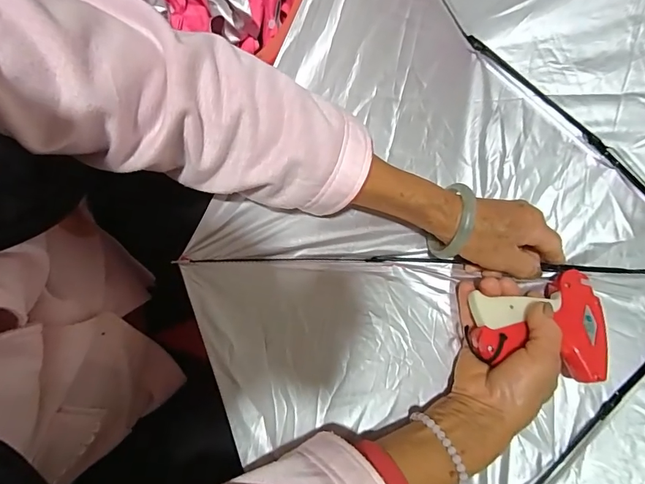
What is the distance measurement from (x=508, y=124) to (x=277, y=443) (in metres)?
0.37

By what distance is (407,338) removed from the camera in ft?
1.24

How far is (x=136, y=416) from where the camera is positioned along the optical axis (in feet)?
1.18

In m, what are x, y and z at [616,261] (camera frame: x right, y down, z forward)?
(0.284, 0.019, 0.395)

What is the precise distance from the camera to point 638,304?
39.0 centimetres

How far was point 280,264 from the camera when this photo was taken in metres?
0.37

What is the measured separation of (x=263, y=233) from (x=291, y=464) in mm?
183

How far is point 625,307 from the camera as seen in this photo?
39.1 centimetres

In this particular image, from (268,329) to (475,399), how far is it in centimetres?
17.9

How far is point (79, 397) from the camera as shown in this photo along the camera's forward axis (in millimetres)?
298

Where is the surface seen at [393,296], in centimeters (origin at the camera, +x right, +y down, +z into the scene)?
(6.8, 5.2, 39.0)

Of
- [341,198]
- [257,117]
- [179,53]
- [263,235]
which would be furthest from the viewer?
[263,235]

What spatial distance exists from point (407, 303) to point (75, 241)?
297 mm

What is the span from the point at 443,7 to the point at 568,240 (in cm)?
26.4

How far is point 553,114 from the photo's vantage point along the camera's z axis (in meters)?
0.41

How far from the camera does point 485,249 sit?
353mm

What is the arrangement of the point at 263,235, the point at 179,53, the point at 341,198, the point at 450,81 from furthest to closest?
the point at 450,81 > the point at 263,235 > the point at 341,198 > the point at 179,53

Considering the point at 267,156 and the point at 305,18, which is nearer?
the point at 267,156

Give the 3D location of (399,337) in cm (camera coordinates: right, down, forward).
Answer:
(7.1, 8.9, 37.7)

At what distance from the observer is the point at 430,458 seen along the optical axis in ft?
0.99

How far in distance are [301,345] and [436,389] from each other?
129 millimetres

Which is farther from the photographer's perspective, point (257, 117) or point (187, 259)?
point (187, 259)

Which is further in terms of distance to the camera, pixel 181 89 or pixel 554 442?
pixel 554 442
